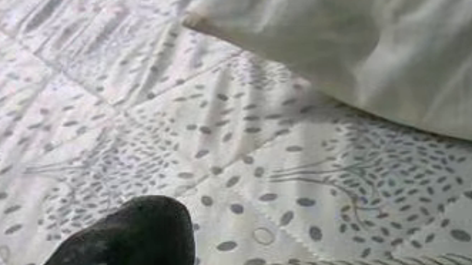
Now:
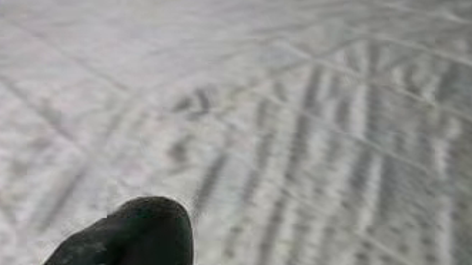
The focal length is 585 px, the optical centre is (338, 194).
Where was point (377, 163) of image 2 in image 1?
out of view
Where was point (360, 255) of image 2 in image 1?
hidden
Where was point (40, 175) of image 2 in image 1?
out of view
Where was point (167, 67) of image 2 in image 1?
out of view
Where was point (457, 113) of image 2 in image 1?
out of view
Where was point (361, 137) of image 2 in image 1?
out of view
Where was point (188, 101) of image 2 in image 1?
out of view
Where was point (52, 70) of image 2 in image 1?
out of view
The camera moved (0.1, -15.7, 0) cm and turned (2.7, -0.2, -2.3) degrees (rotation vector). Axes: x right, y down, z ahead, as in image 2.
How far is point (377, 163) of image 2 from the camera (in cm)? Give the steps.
In image 1: out of view, so can't triangulate
Depth by eye ~ 51.6 cm
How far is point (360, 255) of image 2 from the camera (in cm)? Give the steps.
In image 1: hidden, so can't triangulate
Depth by eye ~ 42.4 cm
